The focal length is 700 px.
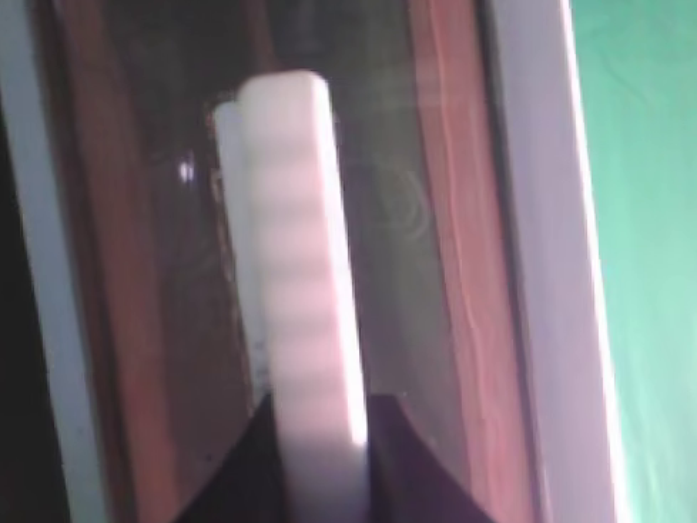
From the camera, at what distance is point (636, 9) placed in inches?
13.77

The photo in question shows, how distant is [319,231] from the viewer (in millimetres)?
94

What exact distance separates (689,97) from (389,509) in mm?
329

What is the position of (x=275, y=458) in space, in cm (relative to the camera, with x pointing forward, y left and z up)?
(9.3, 1.0, -2.6)

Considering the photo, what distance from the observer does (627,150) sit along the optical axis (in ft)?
1.177

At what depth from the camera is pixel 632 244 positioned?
365 mm

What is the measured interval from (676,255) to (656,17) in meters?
0.119

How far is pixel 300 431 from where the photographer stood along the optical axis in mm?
96

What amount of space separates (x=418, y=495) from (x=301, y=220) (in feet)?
0.123

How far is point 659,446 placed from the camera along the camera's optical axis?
380 mm

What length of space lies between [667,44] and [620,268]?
114 mm

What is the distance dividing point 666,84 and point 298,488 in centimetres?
32.6

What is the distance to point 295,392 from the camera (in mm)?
96

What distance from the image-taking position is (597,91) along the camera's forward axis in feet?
1.174

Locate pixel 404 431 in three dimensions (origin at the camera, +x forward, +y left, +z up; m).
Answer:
(0.100, -0.008, -0.024)

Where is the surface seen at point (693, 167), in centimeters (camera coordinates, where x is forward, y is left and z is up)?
(35.5, -17.2, 4.7)

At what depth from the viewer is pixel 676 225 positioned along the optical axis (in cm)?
36.1
